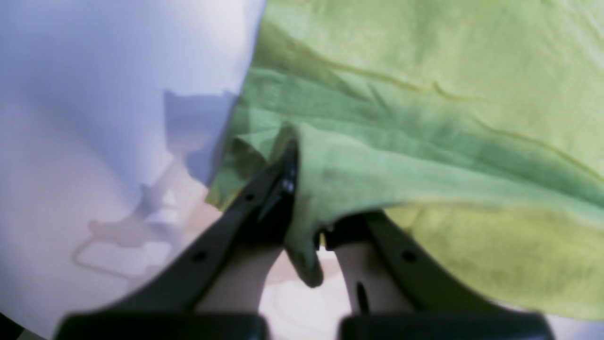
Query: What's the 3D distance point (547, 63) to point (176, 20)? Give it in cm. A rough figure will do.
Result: Approximately 18 cm.
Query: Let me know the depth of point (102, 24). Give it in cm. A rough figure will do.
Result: 13 cm from the camera.
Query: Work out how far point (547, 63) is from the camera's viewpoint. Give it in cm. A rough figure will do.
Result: The camera is 12 cm from point (547, 63).
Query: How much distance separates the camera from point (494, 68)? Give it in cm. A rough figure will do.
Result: Depth: 12 cm.
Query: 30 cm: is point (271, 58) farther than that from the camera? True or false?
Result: False.
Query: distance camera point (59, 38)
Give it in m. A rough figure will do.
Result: 0.14 m, roughly.
